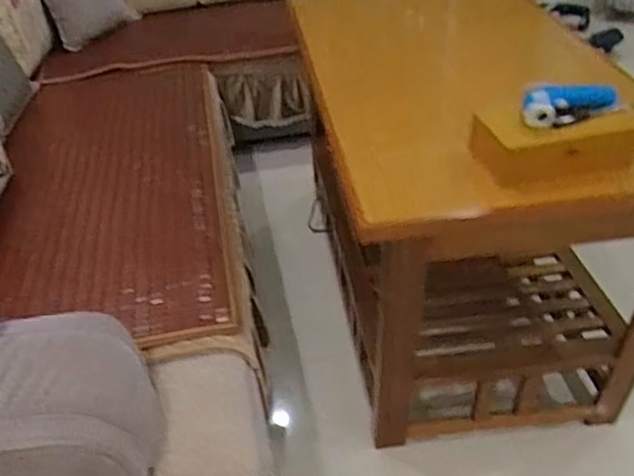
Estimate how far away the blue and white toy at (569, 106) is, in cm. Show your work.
Edge pixels: (520, 105), (619, 105)
True span ≈ 16.3 cm
Span in the image = 619 - 520 = 99 px
Focal length ≈ 610 px
Distance from the camera = focal length * true span / span in the image = 610 * 16.3 / 99 = 100.4 cm
